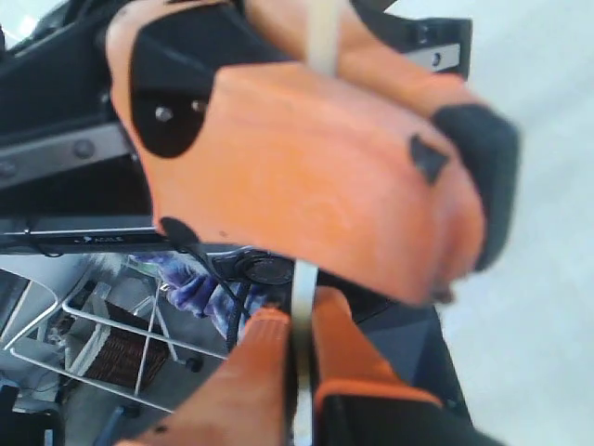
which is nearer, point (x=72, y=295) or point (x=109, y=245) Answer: point (x=109, y=245)
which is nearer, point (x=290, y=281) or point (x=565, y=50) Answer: point (x=290, y=281)
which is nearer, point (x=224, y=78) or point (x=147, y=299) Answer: point (x=224, y=78)
